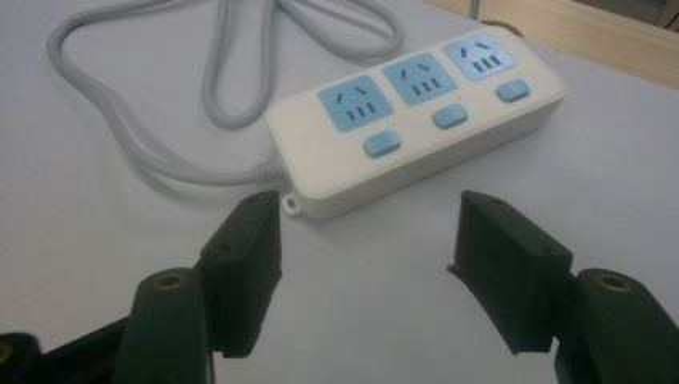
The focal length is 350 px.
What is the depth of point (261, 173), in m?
0.190
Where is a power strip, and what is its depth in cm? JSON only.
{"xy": [417, 120], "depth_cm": 19.0}
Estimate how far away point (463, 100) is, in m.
0.195
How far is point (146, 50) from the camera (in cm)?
27.4
